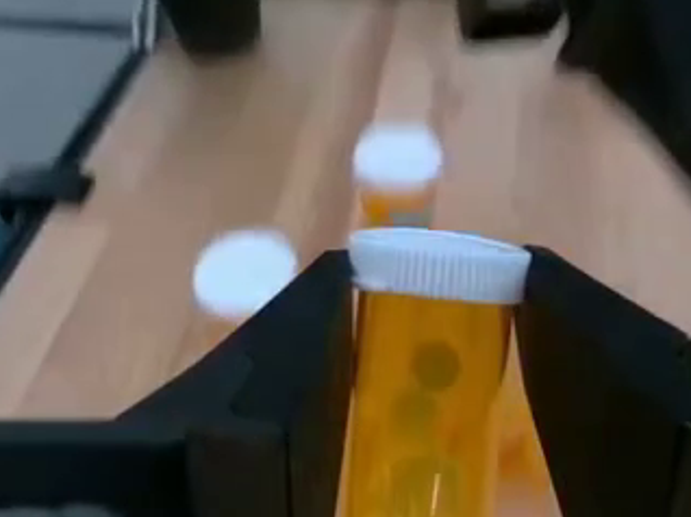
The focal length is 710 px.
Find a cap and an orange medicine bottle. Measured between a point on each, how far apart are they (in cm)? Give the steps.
Cap: pixel (398, 159), depth ≈ 35.6 cm
Orange medicine bottle: pixel (437, 279), depth ≈ 9.4 cm
Offset in the image plane ≈ 1.7 cm
Depth offset = 35.6 - 9.4 = 26.2 cm
Distance = √(offset in the image plane² + depth offset²) = √(1.7² + 26.2²) = 26.3 cm
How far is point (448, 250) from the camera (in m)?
0.097
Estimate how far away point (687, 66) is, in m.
0.171
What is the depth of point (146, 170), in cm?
45.4
